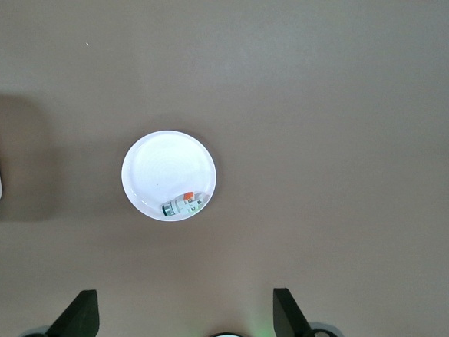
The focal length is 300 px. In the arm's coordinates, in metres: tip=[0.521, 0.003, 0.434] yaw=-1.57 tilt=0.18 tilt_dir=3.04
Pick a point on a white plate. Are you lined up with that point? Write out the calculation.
White plate: pixel (166, 165)
Going straight down, the gripper lands at: (201, 151)
Gap right in the image ~ -0.067 m
Gap up in the image ~ -0.028 m
Image right, in the arm's axes = (cos(yaw), sin(yaw)) = (cos(-1.57), sin(-1.57)) = (0.001, -1.000)
Image up, in the arm's axes = (-sin(yaw), cos(yaw)) = (1.000, 0.001)
Move = gap right * image right + gap up * image up = -0.067 * (0.001, -1.000) + (-0.028) * (1.000, 0.001) = (-0.028, 0.067) m
Goal = tip + move = (0.521, 0.003) + (-0.028, 0.067) = (0.493, 0.070) m
Length of the move = sqrt((-0.028)**2 + 0.067**2) = 0.073 m
Lined up (within 0.02 m)? 0.073 >= 0.02, so no
